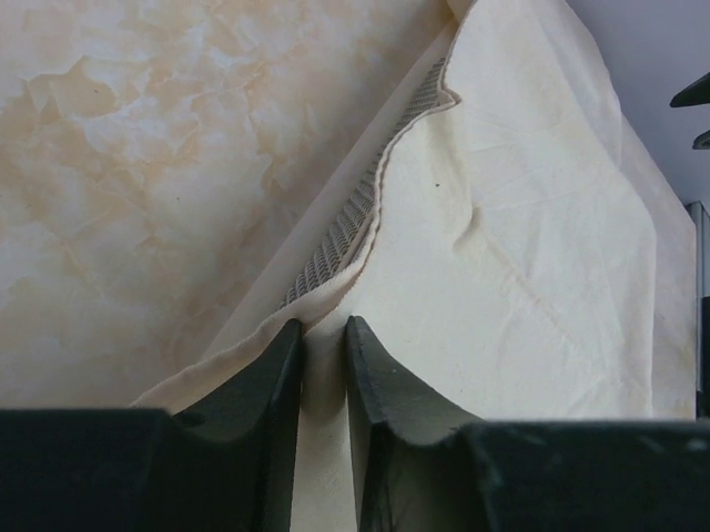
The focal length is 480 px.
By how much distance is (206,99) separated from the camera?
0.261 m

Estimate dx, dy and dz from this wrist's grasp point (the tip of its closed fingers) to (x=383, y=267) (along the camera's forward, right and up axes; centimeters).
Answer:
(8.7, 2.3, 1.8)

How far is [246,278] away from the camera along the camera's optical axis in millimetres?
245

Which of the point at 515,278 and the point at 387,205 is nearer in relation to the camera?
the point at 387,205

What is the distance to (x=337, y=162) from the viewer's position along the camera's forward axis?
1.029 feet

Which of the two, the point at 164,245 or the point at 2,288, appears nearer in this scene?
the point at 2,288

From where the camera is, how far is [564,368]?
318 mm

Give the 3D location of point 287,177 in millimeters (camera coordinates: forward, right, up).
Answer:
(283, -40, 52)

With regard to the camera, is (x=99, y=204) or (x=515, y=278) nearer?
(x=99, y=204)

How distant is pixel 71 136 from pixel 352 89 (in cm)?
19.9

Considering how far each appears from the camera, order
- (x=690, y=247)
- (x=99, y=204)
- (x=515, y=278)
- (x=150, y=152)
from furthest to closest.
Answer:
1. (x=690, y=247)
2. (x=515, y=278)
3. (x=150, y=152)
4. (x=99, y=204)

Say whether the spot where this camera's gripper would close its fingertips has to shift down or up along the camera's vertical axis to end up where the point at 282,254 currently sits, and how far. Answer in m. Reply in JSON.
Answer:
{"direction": "up", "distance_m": 0.026}

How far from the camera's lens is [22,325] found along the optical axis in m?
0.176

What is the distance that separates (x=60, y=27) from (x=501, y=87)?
0.915 ft

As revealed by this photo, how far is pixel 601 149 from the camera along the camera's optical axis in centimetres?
42.2

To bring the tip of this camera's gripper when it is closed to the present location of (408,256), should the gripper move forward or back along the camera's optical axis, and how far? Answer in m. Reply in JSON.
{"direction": "forward", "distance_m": 0.101}

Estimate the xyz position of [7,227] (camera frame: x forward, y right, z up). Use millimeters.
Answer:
(181, -139, 15)

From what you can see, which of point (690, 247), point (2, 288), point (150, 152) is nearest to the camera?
point (2, 288)

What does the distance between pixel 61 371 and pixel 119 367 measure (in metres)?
0.022

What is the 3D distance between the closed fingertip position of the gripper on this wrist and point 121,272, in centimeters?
11.1

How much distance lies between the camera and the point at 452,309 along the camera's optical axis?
271 mm

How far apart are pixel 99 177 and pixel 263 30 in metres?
0.157

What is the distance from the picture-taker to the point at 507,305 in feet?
0.985

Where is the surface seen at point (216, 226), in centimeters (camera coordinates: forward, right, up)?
(24.2, -7.1, 2.0)

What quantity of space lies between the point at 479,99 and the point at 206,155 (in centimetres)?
18.7

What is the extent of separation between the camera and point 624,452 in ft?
0.109

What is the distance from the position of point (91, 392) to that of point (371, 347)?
0.439 ft
